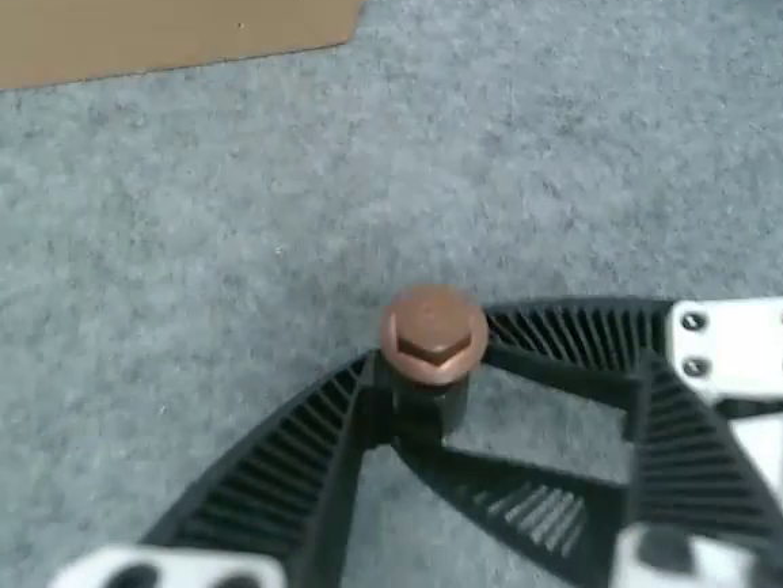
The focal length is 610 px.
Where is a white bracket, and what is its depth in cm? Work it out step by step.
Location: (760, 345)
Opposite edges: (765, 298), (769, 401)
Size in pixels = sqrt((769 - 765)^2 + (401 - 298)^2) = 103 px
Physical size: about 2.1 cm
Distance from the camera = focal length * physical size / size in pixels = 610 * 2.1 / 103 = 12.4 cm
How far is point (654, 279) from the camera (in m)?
0.350
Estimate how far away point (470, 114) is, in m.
0.369
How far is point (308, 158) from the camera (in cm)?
31.7
